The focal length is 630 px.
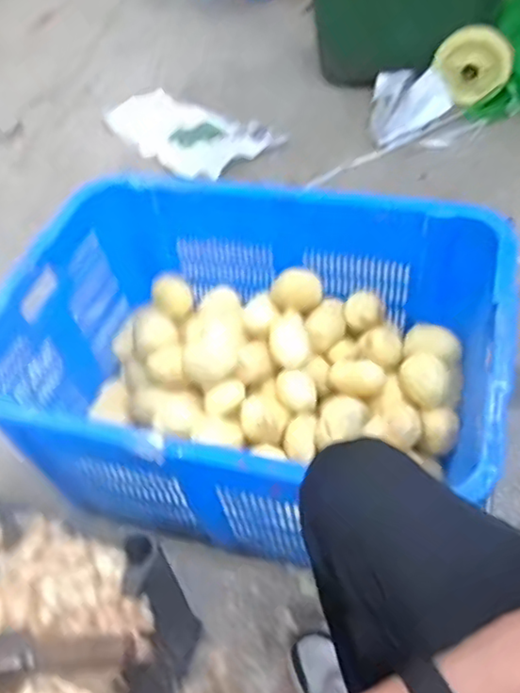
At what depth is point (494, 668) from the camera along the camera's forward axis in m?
0.380

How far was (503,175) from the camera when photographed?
1.356 meters

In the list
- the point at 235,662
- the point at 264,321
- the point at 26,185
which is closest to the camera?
the point at 235,662

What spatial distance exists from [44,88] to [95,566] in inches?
65.18

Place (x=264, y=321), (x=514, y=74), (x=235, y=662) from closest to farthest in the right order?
(x=235, y=662) → (x=264, y=321) → (x=514, y=74)

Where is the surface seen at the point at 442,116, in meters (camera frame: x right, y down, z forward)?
(0.459, -0.579, 1.609)

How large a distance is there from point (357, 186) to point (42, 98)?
3.369 feet

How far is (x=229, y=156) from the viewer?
1.617 meters

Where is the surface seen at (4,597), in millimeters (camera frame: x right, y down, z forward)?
(-274, 269, 671)

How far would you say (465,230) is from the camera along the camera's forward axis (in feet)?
2.809

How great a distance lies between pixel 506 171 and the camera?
4.472 feet

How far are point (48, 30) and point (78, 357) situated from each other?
1.590 m

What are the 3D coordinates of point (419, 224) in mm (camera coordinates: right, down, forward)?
(218, -167, 871)

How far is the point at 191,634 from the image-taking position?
2.763ft

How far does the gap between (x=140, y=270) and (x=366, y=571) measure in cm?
75.1

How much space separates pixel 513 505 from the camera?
93.8 centimetres

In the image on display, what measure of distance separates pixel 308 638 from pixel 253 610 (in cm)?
11.3

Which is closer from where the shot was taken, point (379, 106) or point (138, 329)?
point (138, 329)

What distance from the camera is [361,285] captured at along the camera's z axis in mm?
1016

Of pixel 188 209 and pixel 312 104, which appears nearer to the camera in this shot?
pixel 188 209

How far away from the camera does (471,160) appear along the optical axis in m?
1.392

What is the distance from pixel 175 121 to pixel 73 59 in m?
0.461

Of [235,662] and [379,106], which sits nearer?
[235,662]
